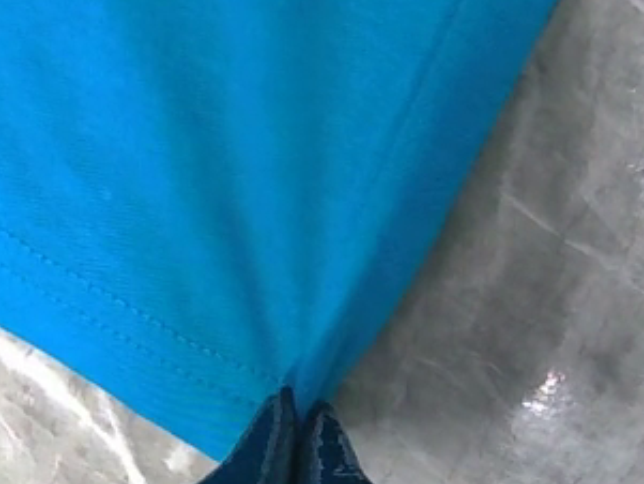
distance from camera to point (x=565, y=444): 0.142 metres
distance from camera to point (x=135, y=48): 0.134 metres
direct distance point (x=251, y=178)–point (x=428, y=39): 0.036 metres
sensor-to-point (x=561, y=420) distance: 0.141 metres
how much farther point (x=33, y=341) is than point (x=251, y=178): 0.024 metres
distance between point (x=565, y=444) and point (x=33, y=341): 0.101 metres
